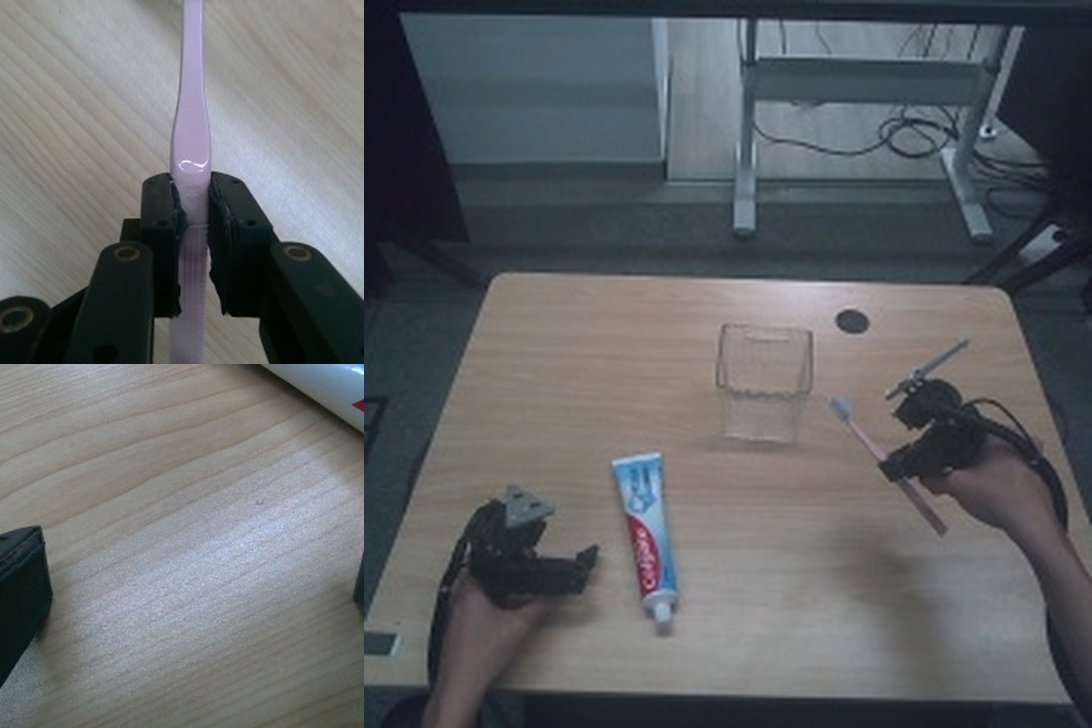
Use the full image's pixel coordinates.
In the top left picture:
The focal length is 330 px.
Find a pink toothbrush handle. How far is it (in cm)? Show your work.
Position in the image: (190, 144)
Opposite edges: (173, 181), (209, 181)
Size in the image = 209 − 173 = 36 px
Actual size ≈ 1.1 cm
Distance from the camera = focal length × actual size ÷ size in the image = 330 × 1.1 ÷ 36 = 10.1 cm
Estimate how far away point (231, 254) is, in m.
0.077
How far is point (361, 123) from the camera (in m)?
0.195
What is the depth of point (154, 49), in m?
0.208
